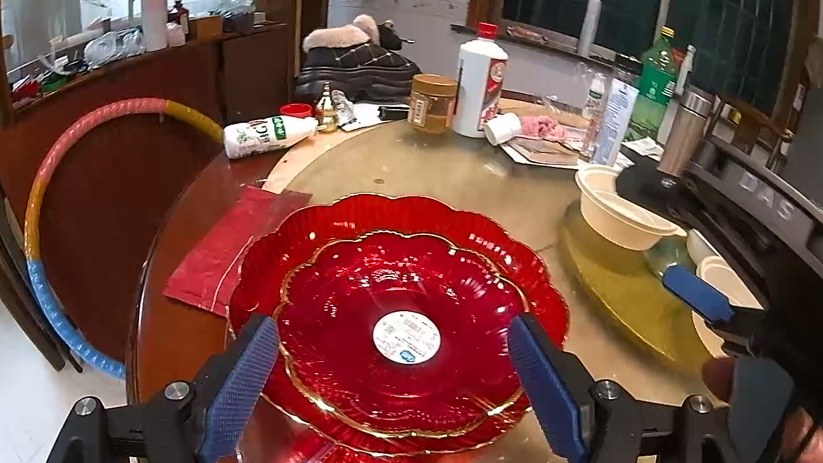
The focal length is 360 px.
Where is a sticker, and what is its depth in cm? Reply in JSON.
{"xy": [404, 336], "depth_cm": 22.8}
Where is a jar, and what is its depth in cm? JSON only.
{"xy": [433, 94], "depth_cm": 51.1}
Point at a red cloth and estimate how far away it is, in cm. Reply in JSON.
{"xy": [202, 282], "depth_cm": 28.2}
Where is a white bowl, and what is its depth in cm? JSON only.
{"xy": [616, 219], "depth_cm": 32.1}
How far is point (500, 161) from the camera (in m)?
0.551
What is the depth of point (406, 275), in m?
0.263
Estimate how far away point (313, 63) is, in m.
0.622
